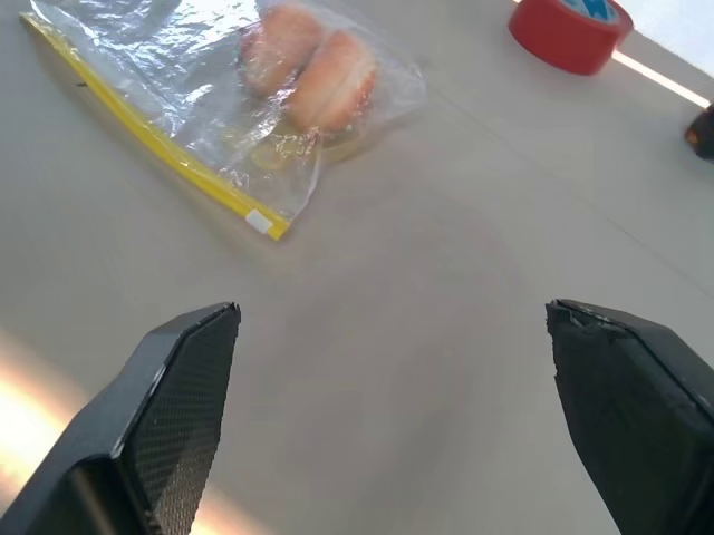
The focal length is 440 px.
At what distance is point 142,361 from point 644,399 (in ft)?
0.25

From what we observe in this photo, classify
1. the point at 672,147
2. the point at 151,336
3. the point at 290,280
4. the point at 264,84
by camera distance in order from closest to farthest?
the point at 151,336
the point at 290,280
the point at 264,84
the point at 672,147

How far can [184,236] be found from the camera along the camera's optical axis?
199 mm

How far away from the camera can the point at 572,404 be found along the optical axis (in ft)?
0.28

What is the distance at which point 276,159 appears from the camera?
23.9 centimetres

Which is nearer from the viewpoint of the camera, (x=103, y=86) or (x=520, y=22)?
(x=103, y=86)

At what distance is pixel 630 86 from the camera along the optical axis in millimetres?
464

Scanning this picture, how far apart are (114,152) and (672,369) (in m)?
0.23

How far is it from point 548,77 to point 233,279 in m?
0.38

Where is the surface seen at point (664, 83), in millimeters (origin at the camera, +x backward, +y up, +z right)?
(-494, 212, 357)

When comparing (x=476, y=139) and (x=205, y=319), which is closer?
(x=205, y=319)

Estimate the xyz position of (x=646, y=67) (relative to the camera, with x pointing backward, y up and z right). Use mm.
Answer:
(-505, 235, 344)

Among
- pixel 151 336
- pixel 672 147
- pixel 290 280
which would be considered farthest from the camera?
pixel 672 147

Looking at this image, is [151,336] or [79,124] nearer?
[151,336]

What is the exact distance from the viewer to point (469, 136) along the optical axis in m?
0.32

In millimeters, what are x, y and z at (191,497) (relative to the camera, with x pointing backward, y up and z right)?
(-71, -37, -26)

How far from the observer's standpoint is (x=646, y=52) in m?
0.53

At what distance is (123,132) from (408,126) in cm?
17.5

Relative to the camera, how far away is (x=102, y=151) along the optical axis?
21.2cm

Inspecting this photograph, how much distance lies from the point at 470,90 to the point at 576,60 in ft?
0.51

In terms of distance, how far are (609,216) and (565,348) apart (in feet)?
0.89

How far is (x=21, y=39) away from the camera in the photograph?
0.24 metres

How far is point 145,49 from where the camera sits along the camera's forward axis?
0.25m
